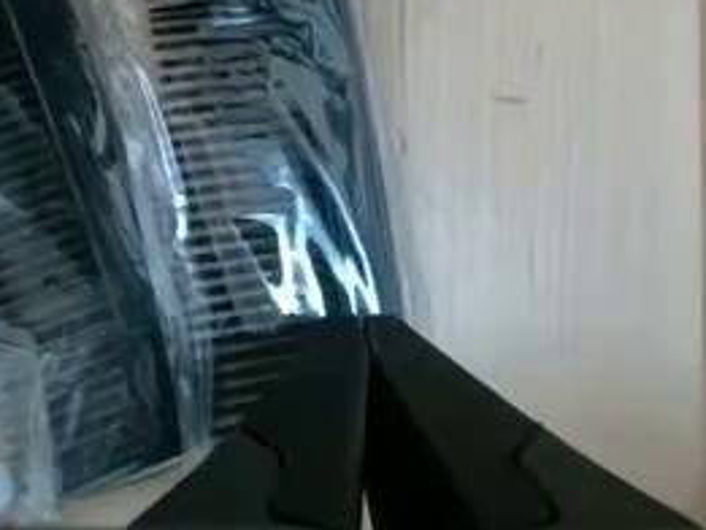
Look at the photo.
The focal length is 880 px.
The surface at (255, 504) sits 6.2 centimetres from the camera.
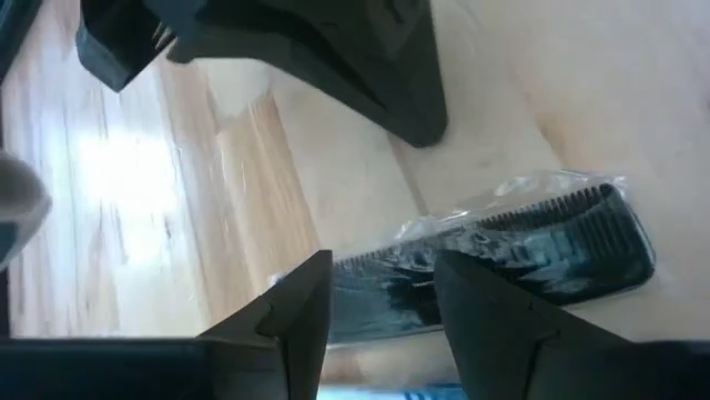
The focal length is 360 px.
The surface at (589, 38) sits 9.8 centimetres from the camera.
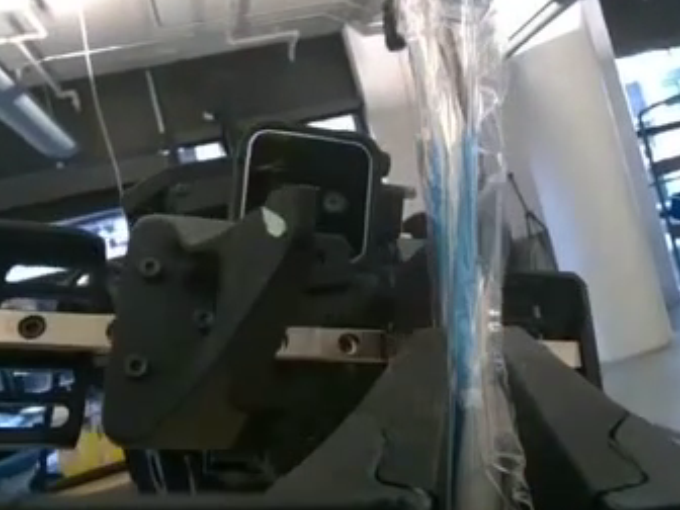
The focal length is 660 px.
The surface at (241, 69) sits 482.0 centimetres from the camera.
